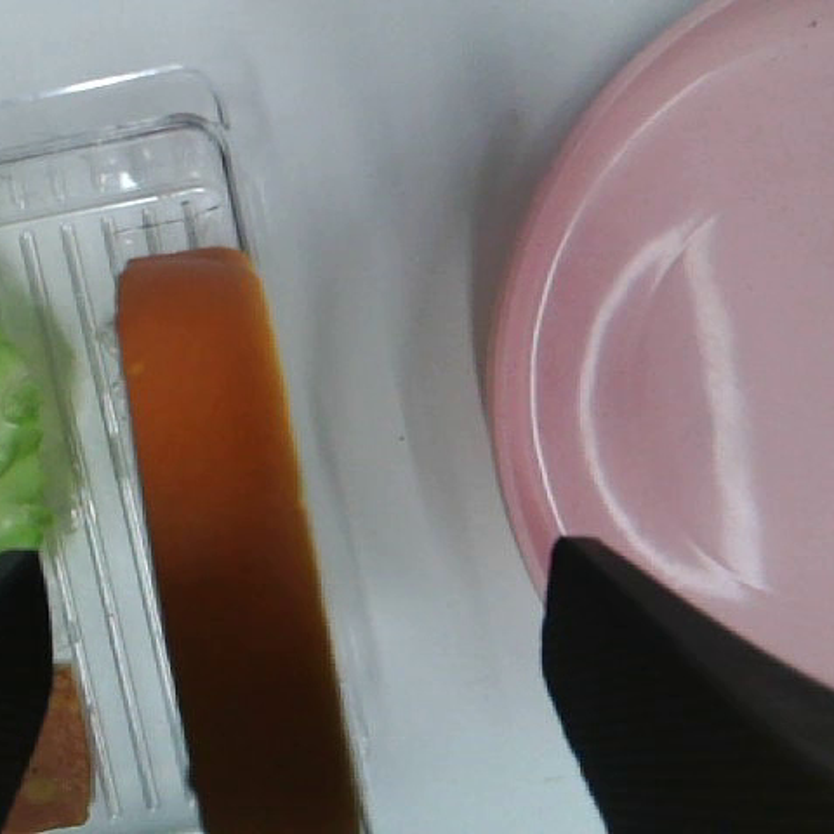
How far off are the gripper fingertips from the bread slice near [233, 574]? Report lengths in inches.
1.2 inches

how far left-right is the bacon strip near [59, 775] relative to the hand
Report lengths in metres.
Left by 0.061 metres

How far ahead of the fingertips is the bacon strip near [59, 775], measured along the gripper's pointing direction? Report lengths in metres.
0.079 metres

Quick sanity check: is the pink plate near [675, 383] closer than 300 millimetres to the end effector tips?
Yes

